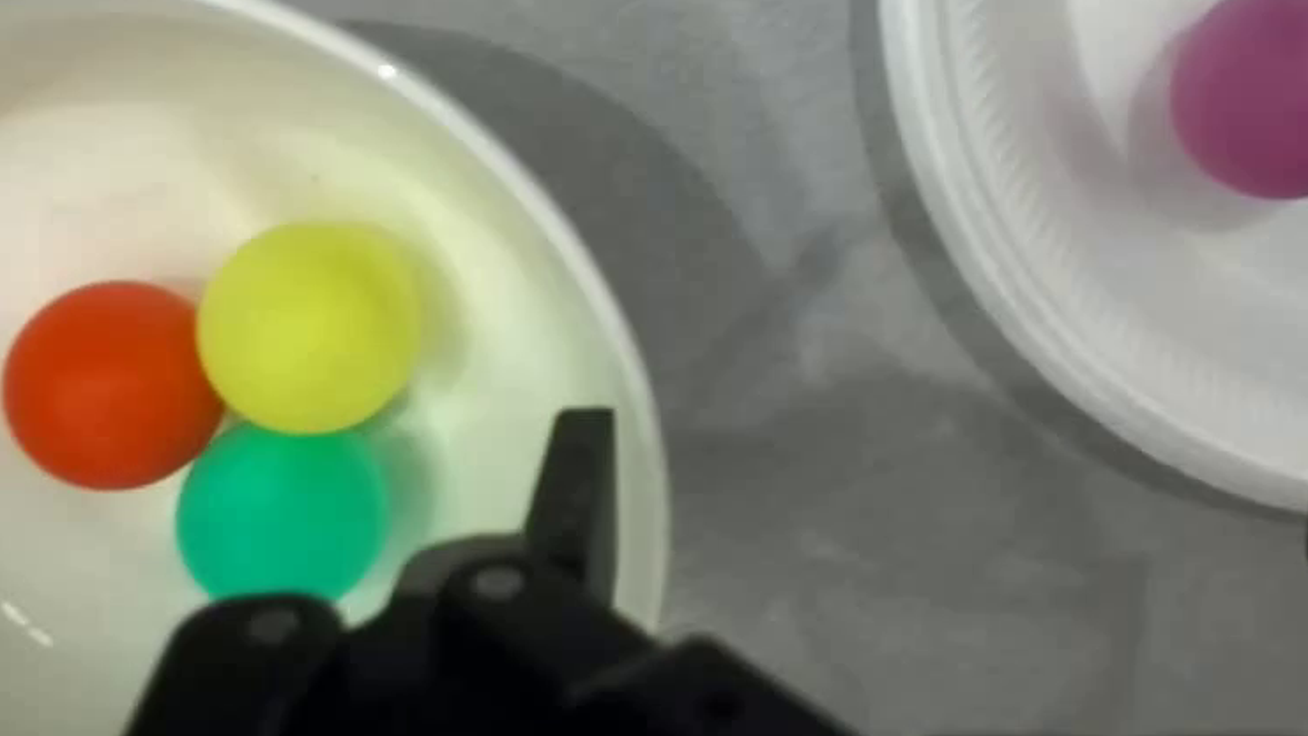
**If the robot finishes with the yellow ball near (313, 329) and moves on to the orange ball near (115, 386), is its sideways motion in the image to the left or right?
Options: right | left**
left

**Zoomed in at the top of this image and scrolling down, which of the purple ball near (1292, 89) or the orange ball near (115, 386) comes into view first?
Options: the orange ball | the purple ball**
the purple ball

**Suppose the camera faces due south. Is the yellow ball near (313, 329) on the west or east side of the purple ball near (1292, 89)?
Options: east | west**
east

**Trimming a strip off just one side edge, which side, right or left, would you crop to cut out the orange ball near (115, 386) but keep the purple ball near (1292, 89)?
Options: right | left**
left

